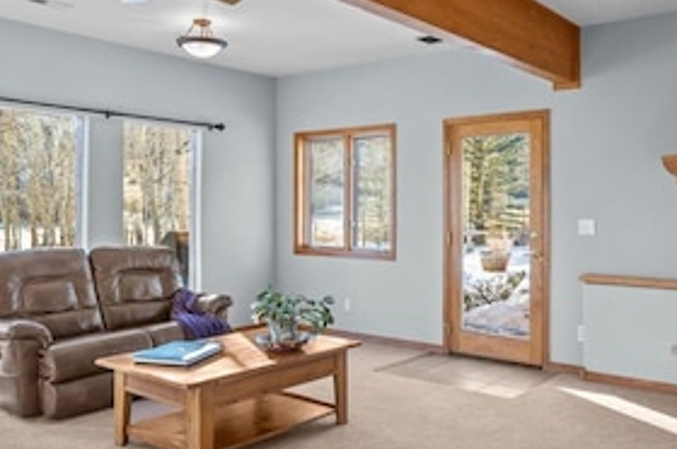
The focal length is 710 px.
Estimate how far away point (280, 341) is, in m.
4.090
